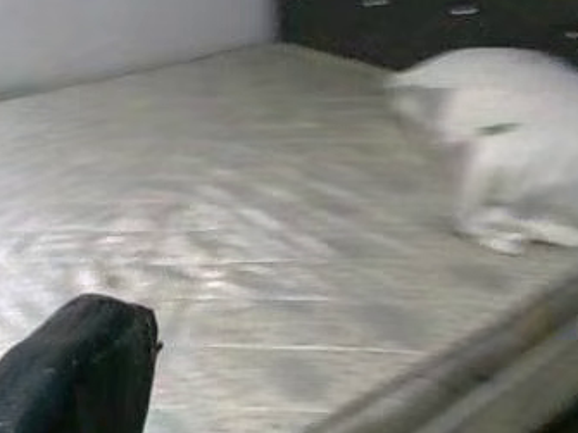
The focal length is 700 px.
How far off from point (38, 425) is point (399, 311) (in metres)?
0.762

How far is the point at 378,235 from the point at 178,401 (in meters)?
0.400

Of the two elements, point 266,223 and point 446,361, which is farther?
point 266,223

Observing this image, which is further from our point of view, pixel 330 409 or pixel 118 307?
pixel 330 409

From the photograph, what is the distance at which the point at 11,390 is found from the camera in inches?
2.73

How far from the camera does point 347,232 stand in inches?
38.96

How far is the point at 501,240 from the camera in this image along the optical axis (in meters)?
0.924

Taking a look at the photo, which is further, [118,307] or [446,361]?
[446,361]

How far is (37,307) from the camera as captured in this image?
2.875ft

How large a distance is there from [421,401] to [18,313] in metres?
0.499

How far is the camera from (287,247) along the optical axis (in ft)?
3.168

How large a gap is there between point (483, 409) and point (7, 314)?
585mm

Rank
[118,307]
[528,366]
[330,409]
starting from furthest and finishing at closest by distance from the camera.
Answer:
[528,366] → [330,409] → [118,307]

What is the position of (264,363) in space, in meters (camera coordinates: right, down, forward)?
(-0.025, 0.157, 0.741)

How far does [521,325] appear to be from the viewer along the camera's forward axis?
0.824 meters

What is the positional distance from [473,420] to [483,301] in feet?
0.457

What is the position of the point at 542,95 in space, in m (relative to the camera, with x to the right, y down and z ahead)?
(0.358, -0.169, 0.989)

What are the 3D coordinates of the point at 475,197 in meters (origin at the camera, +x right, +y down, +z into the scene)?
(0.246, -0.024, 0.921)

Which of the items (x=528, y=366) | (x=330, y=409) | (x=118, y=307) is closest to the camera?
(x=118, y=307)

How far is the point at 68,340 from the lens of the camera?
80 millimetres

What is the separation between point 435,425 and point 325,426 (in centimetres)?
15.8

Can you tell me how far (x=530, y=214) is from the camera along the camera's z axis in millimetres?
921

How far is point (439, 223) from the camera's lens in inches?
39.26
